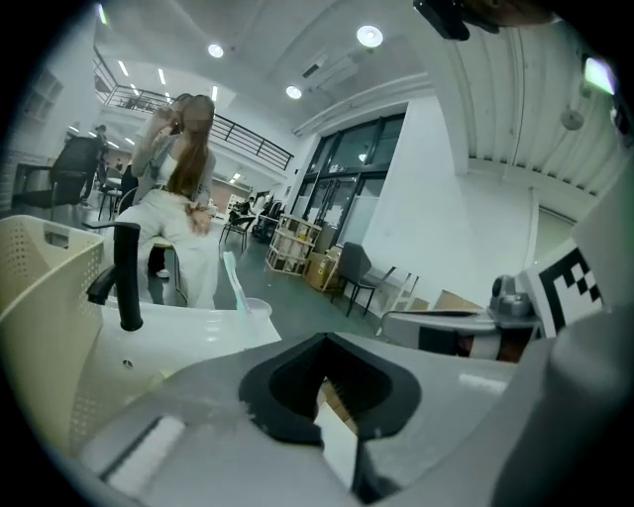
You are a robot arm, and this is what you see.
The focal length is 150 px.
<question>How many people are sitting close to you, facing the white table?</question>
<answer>One person</answer>
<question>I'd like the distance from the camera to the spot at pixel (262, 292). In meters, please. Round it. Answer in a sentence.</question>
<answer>That's 1.5m.</answer>
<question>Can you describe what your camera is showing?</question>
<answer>A fisheye view of a bright indoor workspace shows a long-haired person in white trousers seated near a white surface with a cream perforated basket, with chairs, boxes and dark-framed glass doors behind.</answer>
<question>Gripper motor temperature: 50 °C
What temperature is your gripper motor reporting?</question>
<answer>My gripper motor is reporting 50 °C.</answer>
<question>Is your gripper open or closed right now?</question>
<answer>It looks open</answer>
